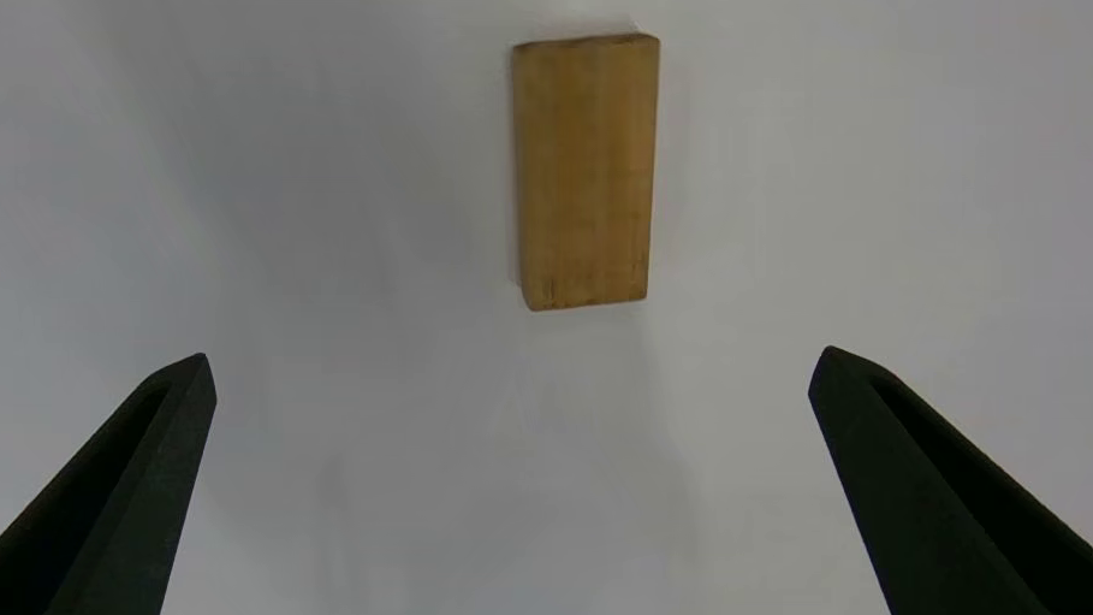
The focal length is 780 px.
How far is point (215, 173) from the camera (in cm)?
20.9
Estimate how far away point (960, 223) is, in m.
0.23
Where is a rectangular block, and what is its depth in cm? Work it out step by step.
Pixel: (583, 81)
Edge pixels: (586, 39), (586, 303)
Apparent size = 303 − 39 = 264 px
Actual size ≈ 6.6 cm
Depth = focal length × actual size ÷ apparent size = 780 × 6.6 ÷ 264 = 19.5 cm
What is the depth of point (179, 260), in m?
0.22
